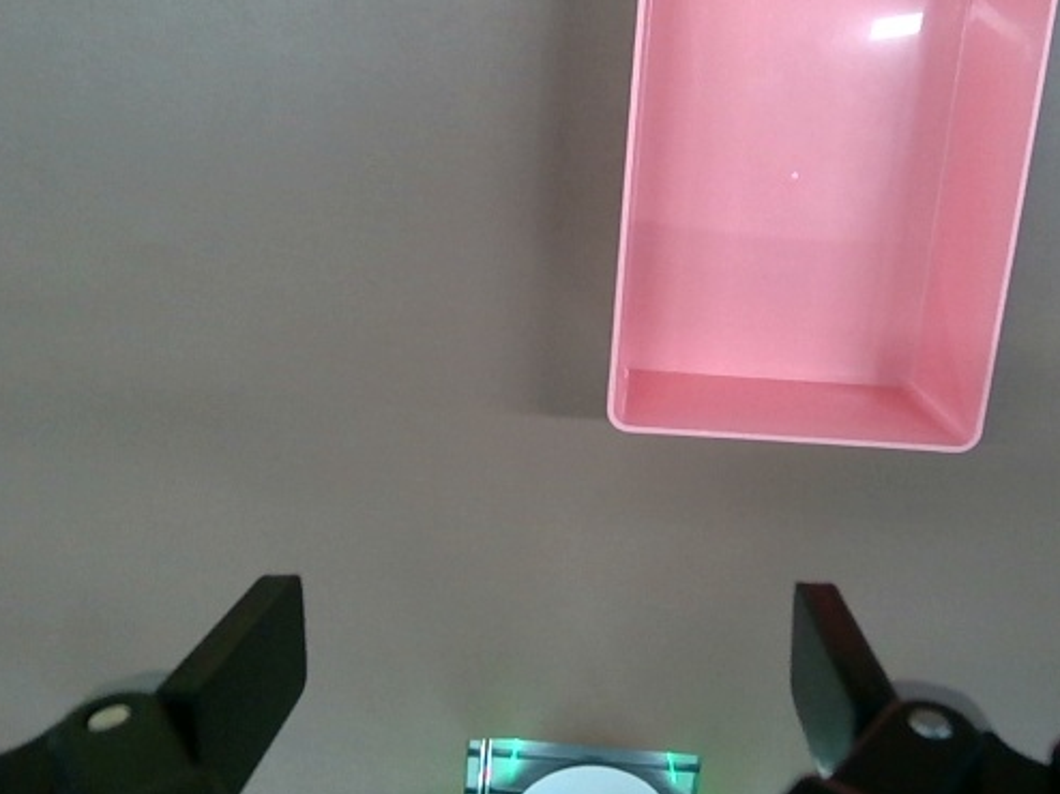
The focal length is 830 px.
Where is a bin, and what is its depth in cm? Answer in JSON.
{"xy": [831, 172], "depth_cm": 58.3}
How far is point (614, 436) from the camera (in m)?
0.623
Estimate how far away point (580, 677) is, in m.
0.669
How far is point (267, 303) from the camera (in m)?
0.600
